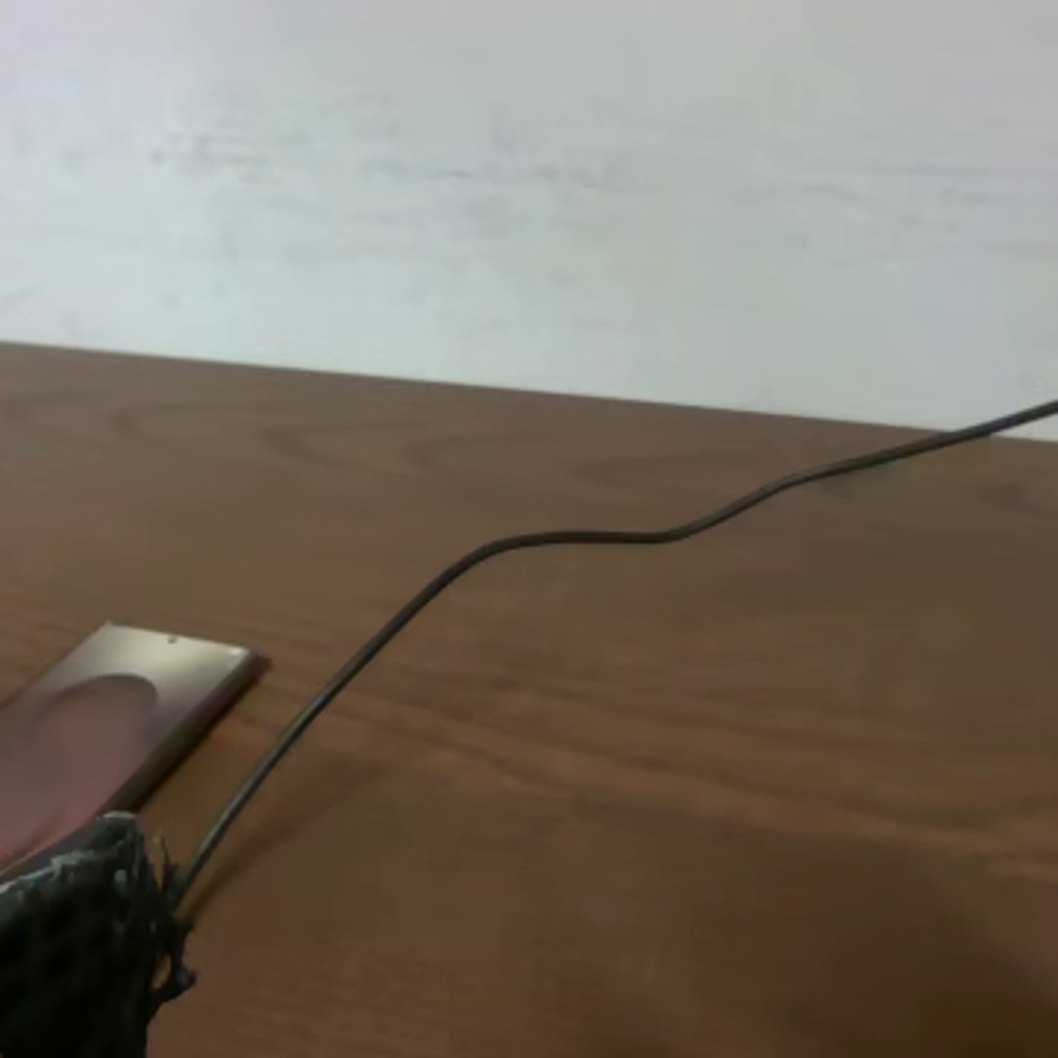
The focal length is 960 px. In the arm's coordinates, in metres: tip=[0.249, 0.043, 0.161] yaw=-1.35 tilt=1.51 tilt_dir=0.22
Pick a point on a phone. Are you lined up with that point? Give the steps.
Phone: pixel (89, 736)
Spot straight below the gripper: below the image
Gap right in the image ≈ -0.179 m
Gap up in the image ≈ 0.189 m
Image right, in the arm's axes = (cos(yaw), sin(yaw)) = (cos(-1.35), sin(-1.35)) = (0.219, -0.976)
Image up, in the arm's axes = (-sin(yaw), cos(yaw)) = (0.976, 0.219)
Move = gap right * image right + gap up * image up = -0.179 * (0.219, -0.976) + 0.189 * (0.976, 0.219) = (0.145, 0.216) m
New position = tip + move = (0.249, 0.043) + (0.145, 0.216) = (0.394, 0.259) m
Distance to move = sqrt(0.145^2 + 0.216^2) = 0.260 m
Lined up (within 0.02 m)? 0.260 >= 0.02, so no
